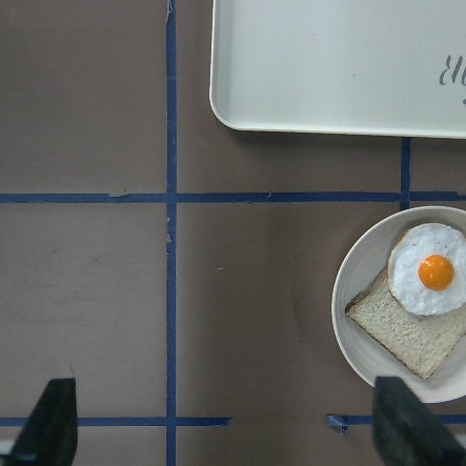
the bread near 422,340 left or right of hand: right
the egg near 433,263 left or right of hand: right
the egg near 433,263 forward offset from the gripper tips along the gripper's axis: 13 inches
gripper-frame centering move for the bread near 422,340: right 9 inches, down 4 inches
